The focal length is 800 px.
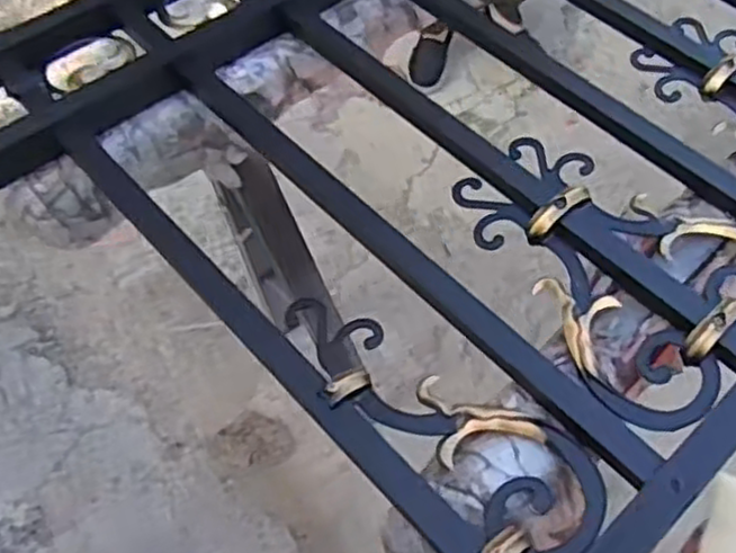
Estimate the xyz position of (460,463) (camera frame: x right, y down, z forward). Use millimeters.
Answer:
(76, 143, 621)

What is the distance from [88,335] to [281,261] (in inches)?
23.73

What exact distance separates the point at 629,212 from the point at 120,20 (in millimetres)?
610

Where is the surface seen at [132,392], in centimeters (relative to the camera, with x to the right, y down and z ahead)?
(-38.2, 19.5, 152.4)

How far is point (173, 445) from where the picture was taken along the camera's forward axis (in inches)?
57.67

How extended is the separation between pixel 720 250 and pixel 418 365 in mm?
848

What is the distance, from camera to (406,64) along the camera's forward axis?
6.010 ft

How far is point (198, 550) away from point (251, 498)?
10.3 centimetres

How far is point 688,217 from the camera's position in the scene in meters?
0.705

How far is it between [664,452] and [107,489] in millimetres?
1075

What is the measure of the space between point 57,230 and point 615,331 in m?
0.562

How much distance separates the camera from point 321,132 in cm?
179.4

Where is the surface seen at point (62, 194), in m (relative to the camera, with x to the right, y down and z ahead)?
(-0.284, -0.083, 0.869)

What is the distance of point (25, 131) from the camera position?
34.26 inches

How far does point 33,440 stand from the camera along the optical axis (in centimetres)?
148.5

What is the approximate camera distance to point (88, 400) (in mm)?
1517

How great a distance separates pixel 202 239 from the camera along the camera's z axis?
5.610 feet

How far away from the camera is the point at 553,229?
709mm
